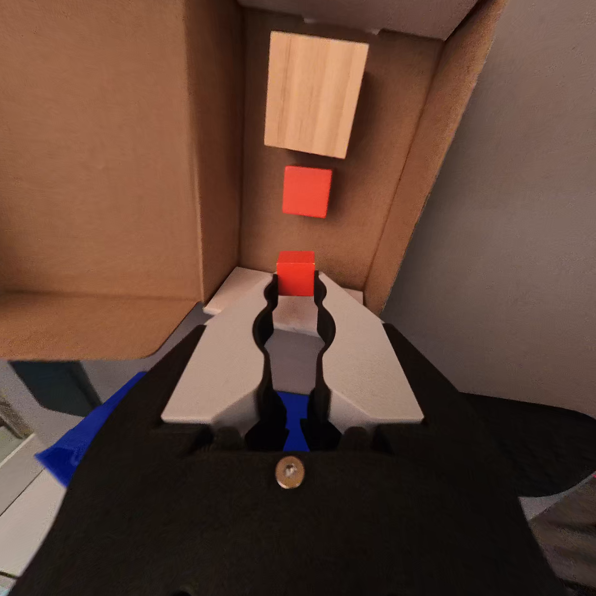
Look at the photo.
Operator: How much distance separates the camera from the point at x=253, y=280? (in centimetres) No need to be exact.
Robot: ~18 cm.
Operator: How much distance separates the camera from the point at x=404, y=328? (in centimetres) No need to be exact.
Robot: ~20 cm.
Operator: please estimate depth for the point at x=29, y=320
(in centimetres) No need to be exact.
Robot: ~12 cm.
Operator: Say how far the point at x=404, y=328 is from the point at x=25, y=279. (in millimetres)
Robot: ~244 mm.
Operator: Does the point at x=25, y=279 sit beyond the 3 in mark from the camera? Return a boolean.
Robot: True
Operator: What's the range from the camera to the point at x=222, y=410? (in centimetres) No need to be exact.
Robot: ~7 cm.
